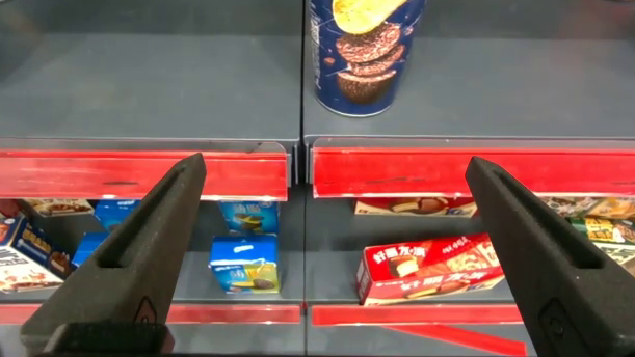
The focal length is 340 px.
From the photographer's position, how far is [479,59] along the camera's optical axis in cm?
30.5

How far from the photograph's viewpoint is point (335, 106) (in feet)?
0.847

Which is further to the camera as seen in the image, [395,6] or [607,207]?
[607,207]

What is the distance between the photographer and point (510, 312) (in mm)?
576

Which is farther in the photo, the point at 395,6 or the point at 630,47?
the point at 630,47

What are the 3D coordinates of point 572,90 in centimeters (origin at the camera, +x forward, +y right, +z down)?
(28.2, 21.3, -7.4)

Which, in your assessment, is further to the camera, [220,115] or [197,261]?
[197,261]

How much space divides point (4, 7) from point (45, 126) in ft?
0.696

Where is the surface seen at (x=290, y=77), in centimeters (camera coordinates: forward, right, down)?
(29.1, -2.3, -8.7)

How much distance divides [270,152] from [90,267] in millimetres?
177

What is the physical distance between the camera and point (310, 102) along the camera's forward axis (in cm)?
27.1

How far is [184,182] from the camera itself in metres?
0.103

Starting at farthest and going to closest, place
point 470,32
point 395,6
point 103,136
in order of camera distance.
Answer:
point 470,32 → point 103,136 → point 395,6

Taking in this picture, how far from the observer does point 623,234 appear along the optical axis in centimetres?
48.3

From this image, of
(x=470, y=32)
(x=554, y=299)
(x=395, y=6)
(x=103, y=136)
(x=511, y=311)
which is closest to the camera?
(x=554, y=299)

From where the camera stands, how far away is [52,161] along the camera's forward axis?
24.4cm

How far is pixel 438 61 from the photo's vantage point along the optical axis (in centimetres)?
30.3

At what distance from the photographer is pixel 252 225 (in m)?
0.604

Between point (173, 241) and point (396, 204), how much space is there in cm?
57.0

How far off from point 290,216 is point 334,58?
475 mm

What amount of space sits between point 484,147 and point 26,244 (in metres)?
0.610

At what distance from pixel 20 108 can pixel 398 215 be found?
1.903 ft

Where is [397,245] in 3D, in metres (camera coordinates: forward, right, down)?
(0.513, 0.120, 0.101)
